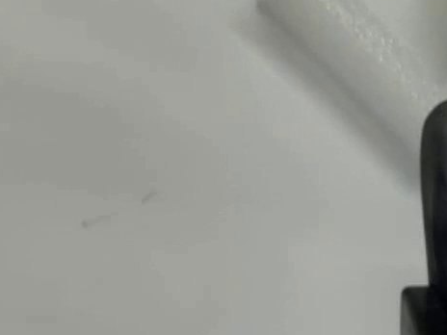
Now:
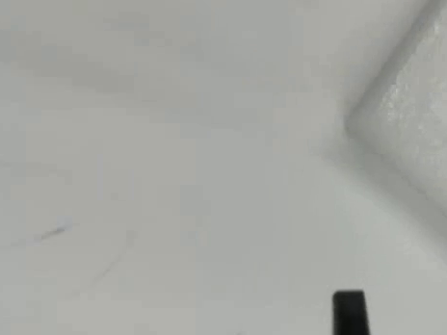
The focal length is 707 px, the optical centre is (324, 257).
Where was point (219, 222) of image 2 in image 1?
[130, 71]
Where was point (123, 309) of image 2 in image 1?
[22, 143]
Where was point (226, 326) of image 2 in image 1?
[142, 181]
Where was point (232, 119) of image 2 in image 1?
out of view
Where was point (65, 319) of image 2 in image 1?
out of view
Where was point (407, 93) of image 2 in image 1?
out of view
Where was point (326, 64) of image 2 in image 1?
out of view
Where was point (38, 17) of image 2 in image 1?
out of view
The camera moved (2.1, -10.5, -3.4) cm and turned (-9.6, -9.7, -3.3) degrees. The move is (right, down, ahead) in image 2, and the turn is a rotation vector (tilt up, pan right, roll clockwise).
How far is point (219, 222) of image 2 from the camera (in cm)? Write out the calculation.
Match in image 1: (130, 71)
Lens distortion: small
Corrected for the turn = (130, 71) rotated by (9.6, 9.7, 3.3) degrees = (261, -63)
Parallax in y = -63 − 222 = -285 px
Pixels from centre = -63 − 257 = -320 px
Depth = (focal length × move down − pixels from centre × move ahead) ÷ parallax = (707 × (-10.5) − (-320) × (-3.4)) ÷ (-285) = (-7423.5 − 1088) ÷ (-285) = -8511.5 ÷ (-285) = 29.9 cm
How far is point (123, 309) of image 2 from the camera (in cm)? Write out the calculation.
Match in image 1: (22, 143)
Lens distortion: small
Corrected for the turn = (22, 143) rotated by (9.6, 9.7, 3.3) degrees = (156, 13)
Parallax in y = 13 − 309 = -296 px
Pixels from centre = 13 − 257 = -244 px
Depth = (focal length × move down − pixels from centre × move ahead) ÷ parallax = (707 × (-10.5) − (-244) × (-3.4)) ÷ (-296) = (-7423.5 − 829.6) ÷ (-296) = -8253.1 ÷ (-296) = 27.9 cm
